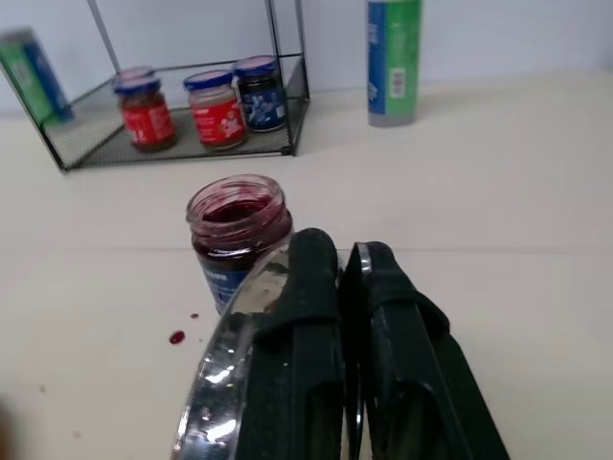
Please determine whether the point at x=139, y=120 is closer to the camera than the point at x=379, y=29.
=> no
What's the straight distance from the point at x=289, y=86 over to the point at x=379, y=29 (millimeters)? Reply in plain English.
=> I'd say 142 millimeters.
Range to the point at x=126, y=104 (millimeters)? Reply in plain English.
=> It's 439 millimeters away.
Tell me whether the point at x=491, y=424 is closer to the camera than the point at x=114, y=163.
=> yes
